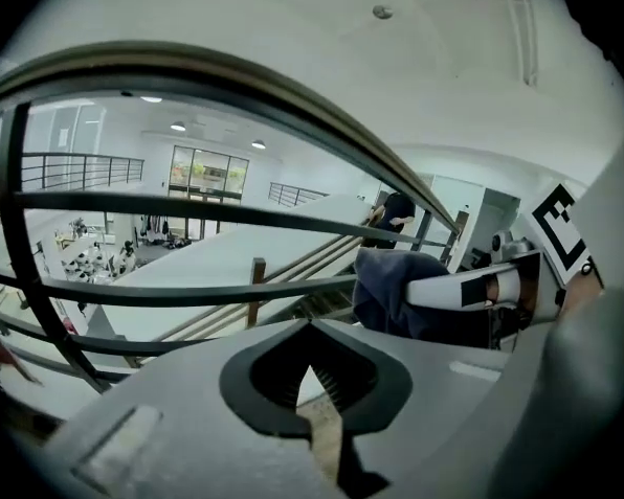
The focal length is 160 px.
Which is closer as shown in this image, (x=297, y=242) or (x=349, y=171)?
(x=297, y=242)

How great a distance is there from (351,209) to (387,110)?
223.1 cm

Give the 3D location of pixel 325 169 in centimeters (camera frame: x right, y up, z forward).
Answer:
(39.8, 232.6, 427.6)

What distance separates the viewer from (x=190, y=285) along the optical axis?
1514 millimetres

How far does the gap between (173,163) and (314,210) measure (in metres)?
7.104

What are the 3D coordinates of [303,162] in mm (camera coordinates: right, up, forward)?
(-305, 3159, 5232)

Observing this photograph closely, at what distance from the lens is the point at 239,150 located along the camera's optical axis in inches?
231.17

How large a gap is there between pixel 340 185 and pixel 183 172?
656.7cm

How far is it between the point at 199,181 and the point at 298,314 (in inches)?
277.47

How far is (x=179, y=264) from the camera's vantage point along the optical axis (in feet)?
4.550

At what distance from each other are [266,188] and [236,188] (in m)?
1.481

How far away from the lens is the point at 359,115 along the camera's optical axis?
2.781 meters

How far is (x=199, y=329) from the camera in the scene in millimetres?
1725

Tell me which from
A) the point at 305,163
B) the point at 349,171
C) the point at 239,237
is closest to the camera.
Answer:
the point at 239,237

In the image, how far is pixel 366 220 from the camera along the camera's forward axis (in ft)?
8.596

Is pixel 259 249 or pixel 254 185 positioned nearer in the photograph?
pixel 259 249

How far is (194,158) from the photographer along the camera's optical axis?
5126mm

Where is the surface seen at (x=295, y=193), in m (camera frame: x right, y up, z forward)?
(-0.568, 2.008, 5.340)

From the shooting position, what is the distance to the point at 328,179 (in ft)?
13.673

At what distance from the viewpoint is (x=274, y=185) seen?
691.8 cm

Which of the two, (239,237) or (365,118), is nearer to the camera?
(239,237)

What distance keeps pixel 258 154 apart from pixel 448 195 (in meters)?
7.348

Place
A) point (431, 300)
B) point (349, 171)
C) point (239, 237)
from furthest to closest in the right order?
point (349, 171)
point (239, 237)
point (431, 300)
